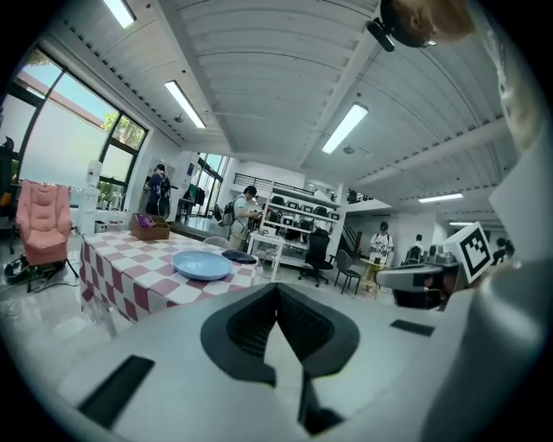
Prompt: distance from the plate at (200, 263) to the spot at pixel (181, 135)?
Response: about 4.52 m

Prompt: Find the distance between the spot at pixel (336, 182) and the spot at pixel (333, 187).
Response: about 1.60 m

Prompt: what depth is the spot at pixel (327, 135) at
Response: about 2.20 m

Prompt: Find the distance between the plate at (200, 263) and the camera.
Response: about 0.52 m

